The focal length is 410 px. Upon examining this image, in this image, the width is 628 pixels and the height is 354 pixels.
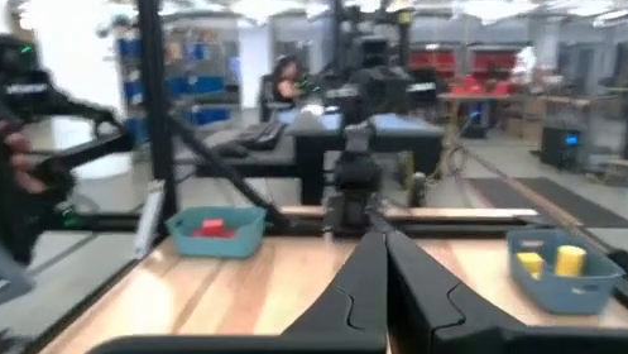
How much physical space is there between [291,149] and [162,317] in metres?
0.89

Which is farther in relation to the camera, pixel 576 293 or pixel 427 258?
pixel 576 293

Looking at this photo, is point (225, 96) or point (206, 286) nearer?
point (206, 286)

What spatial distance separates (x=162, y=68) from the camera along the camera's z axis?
73.7 cm

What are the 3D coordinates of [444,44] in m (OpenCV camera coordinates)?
(1.502, -1.516, 4.588)

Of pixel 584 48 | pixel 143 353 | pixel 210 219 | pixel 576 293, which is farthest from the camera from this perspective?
pixel 584 48

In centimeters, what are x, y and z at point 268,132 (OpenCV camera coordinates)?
(-16.2, -16.3, 150.3)

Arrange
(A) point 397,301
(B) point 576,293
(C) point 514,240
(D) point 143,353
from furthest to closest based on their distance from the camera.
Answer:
(C) point 514,240, (B) point 576,293, (A) point 397,301, (D) point 143,353

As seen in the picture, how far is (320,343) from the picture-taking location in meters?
0.04

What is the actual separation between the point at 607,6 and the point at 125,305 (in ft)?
16.79

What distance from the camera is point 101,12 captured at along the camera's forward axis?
4.01 meters

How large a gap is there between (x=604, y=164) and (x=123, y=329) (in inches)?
197.87

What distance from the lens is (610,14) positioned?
3.97 m

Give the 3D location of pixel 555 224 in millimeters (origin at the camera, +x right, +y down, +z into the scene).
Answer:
(480, 94, 773)

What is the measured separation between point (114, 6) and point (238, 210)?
162.99 inches

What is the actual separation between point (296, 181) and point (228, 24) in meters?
3.26

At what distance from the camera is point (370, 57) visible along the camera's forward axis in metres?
0.62

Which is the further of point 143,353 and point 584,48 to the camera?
point 584,48

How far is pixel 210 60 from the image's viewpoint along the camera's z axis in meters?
4.22

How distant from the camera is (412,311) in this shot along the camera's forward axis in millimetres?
70

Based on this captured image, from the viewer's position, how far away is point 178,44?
14.041ft

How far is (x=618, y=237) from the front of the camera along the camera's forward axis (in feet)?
9.00

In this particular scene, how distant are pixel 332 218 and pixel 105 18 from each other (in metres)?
4.16
